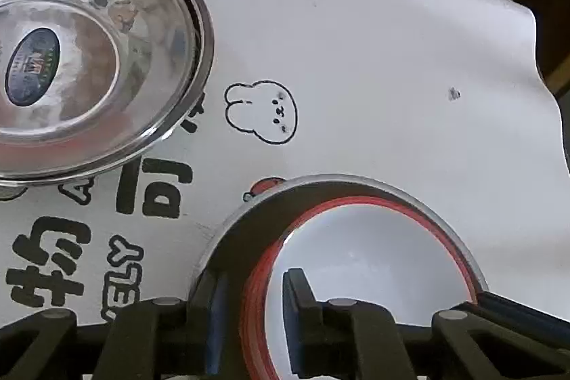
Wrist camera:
Which edge of the photo, left or right, is the steel plate @ <41, 62> nearer to?
Answer: left
From a fixed spot the same distance from both, which of the steel plate @ <41, 62> or the printed bunny would need less zoom to fill the frame?
Answer: the steel plate
